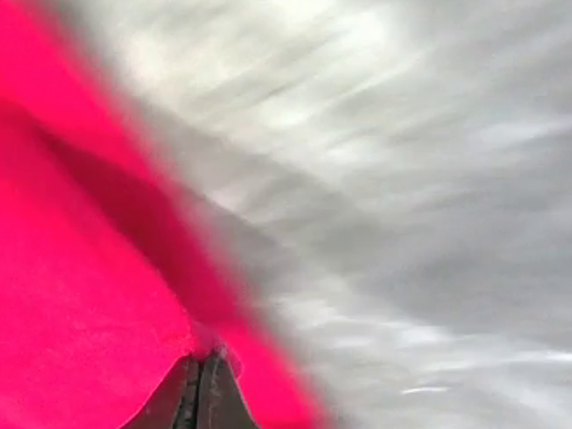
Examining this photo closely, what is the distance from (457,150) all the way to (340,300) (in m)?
0.052

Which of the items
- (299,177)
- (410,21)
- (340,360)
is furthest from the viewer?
(340,360)

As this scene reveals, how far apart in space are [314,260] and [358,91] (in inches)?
1.86

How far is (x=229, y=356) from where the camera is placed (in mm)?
196

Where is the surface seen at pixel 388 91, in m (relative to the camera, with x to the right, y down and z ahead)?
(0.022, -0.027, 0.157)

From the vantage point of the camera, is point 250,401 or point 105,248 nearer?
point 105,248

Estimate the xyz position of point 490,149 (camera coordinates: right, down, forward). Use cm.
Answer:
(4.7, -1.5, 16.4)

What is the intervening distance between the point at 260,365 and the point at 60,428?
0.071 m

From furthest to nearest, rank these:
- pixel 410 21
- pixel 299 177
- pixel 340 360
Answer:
pixel 340 360, pixel 299 177, pixel 410 21

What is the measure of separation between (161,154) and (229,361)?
66 mm

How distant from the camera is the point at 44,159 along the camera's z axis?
0.548ft

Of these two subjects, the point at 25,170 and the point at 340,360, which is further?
the point at 340,360

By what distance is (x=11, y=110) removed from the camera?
6.35 inches

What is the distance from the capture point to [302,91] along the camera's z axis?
0.158m

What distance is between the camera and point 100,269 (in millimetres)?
180

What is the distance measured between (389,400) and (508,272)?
2.21 inches

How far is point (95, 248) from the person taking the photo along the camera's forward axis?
0.177 metres

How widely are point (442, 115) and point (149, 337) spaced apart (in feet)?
0.314

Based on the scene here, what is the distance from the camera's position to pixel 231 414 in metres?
0.104

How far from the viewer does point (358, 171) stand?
0.552ft

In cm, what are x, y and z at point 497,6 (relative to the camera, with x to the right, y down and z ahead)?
(4.2, -4.2, 14.7)

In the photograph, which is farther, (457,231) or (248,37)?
(457,231)

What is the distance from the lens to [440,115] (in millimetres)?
160
